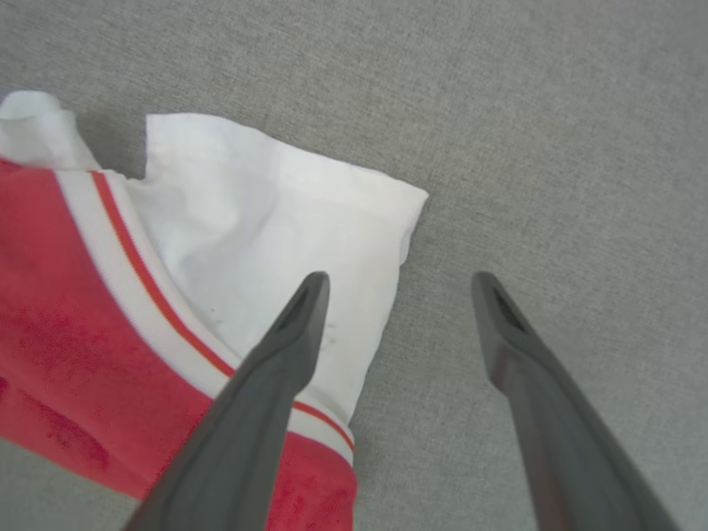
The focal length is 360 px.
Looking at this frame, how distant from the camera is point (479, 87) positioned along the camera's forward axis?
16.2cm

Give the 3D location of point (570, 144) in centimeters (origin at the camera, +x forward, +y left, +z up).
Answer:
(16.5, -10.7, 6.0)

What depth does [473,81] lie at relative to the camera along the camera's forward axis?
6.38 inches

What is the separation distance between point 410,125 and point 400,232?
4.9 centimetres

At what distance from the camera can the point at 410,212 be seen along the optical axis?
163mm

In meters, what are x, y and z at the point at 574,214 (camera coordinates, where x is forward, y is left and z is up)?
(0.167, -0.109, 0.026)

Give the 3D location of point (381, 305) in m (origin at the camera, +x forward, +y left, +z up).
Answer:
(0.167, -0.013, -0.018)

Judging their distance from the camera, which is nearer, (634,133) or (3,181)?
(3,181)

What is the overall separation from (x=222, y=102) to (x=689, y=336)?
264mm

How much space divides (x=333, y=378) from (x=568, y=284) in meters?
0.12

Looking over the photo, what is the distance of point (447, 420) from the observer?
172 millimetres

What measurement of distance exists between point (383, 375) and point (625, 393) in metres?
0.13

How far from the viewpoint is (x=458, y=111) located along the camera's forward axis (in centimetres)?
16.2

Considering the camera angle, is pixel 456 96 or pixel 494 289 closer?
pixel 494 289

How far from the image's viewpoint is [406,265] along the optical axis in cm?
16.5

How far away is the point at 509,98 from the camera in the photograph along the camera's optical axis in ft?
0.54

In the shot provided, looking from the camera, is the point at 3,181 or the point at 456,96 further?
the point at 456,96

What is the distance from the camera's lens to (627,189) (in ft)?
0.55

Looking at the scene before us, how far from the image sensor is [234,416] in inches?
2.63

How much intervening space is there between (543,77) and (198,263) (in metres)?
0.18

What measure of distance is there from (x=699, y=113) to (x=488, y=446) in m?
0.21

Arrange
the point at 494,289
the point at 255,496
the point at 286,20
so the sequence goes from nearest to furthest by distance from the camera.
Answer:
1. the point at 255,496
2. the point at 494,289
3. the point at 286,20

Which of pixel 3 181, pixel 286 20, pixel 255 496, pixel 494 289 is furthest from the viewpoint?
pixel 286 20
